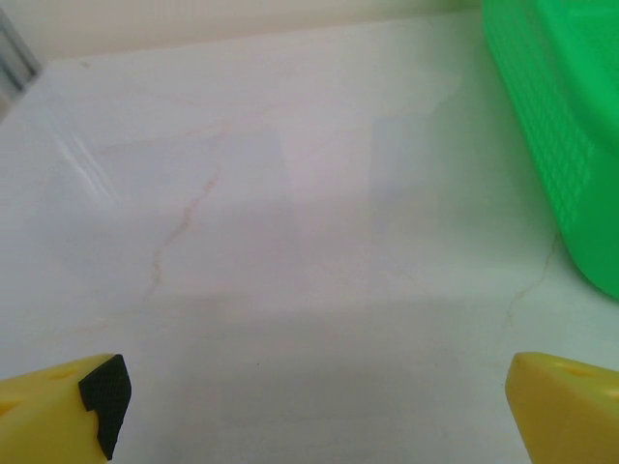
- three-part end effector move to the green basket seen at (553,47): right: 0.089 m, up: 0.073 m, forward: 0.088 m
